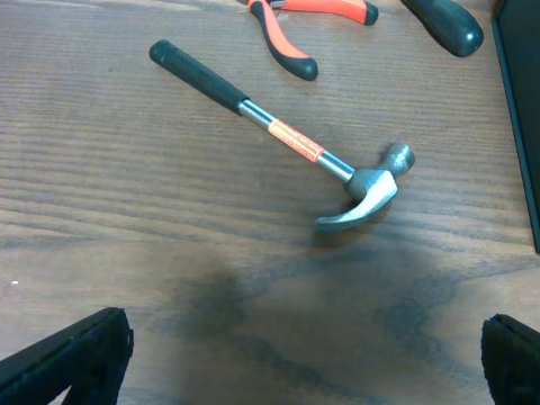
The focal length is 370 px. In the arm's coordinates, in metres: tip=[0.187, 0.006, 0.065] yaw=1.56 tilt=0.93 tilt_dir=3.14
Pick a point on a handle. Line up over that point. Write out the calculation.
Handle: at (169, 56)
Where the gripper would land: (308, 356)
Gap right in the image ≈ -0.090 m
Gap up in the image ≈ 0.176 m
Image right, in the arm's axes = (cos(yaw), sin(yaw)) = (cos(1.56), sin(1.56)) = (0.011, 1.000)
Image up, in the arm's axes = (-sin(yaw), cos(yaw)) = (-1.000, 0.011)
Move = gap right × image right + gap up × image up = -0.090 × (0.011, 1.000) + 0.176 × (-1.000, 0.011) = (-0.177, -0.088) m
Target = tip + move = (0.187, 0.006) + (-0.177, -0.088) = (0.010, -0.082) m
Distance to move = √((-0.177)² + (-0.088)²) = 0.198 m
Lined up already (within 0.02 m)? 0.198 ≥ 0.02, so no
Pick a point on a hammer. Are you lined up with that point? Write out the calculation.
Hammer: at (369, 183)
Where the gripper would land: (308, 356)
Gap right in the image ≈ 0.030 m
Gap up in the image ≈ 0.078 m
Image right, in the arm's axes = (cos(yaw), sin(yaw)) = (cos(1.56), sin(1.56)) = (0.011, 1.000)
Image up, in the arm's axes = (-sin(yaw), cos(yaw)) = (-1.000, 0.011)
Move = gap right × image right + gap up × image up = 0.030 × (0.011, 1.000) + 0.078 × (-1.000, 0.011) = (-0.078, 0.031) m
Target = tip + move = (0.187, 0.006) + (-0.078, 0.031) = (0.109, 0.037) m
Distance to move = √((-0.078)² + 0.031²) = 0.084 m
Lined up (within 0.02 m)? 0.084 ≥ 0.02, so no
